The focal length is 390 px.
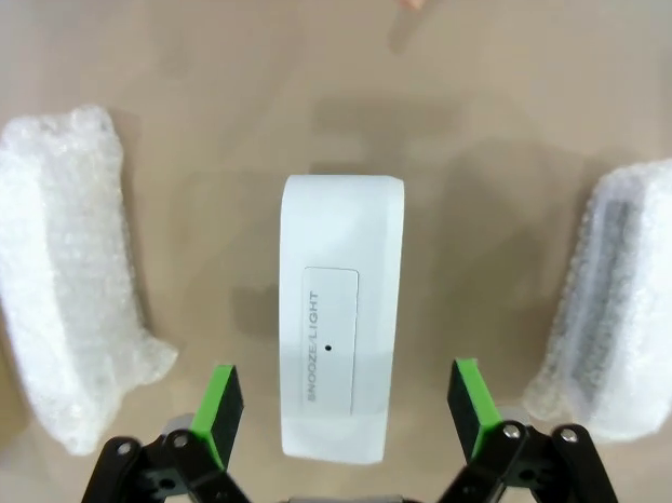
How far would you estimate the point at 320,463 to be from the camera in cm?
24.6

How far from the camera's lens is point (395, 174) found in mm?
211

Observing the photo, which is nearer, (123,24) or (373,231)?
(373,231)

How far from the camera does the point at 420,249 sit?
0.217 metres

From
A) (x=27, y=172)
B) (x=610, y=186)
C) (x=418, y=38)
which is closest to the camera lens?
(x=27, y=172)

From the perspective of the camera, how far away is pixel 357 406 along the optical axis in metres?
0.157

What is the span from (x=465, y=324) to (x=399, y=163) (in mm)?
102

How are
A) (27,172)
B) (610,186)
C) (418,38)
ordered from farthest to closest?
1. (418,38)
2. (610,186)
3. (27,172)

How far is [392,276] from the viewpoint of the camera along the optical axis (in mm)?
148

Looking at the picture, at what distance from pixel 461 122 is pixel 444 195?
0.043m

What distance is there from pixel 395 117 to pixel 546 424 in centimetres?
23.0

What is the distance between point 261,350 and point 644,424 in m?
0.228

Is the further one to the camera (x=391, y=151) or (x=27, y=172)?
(x=391, y=151)

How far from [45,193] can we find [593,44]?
0.321m

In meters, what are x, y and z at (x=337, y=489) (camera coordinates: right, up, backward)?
(0.001, -0.172, -0.249)

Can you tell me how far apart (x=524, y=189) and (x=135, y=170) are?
0.232 metres

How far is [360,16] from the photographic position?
19.6 cm

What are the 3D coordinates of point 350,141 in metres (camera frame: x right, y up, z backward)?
(0.008, 0.060, -0.209)

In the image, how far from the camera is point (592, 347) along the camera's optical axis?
0.555 feet

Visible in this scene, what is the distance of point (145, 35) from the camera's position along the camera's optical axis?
0.660 ft

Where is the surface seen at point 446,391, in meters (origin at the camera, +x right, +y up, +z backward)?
(0.070, -0.088, -0.231)

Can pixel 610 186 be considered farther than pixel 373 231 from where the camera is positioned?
Yes

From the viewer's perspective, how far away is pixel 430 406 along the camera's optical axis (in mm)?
234
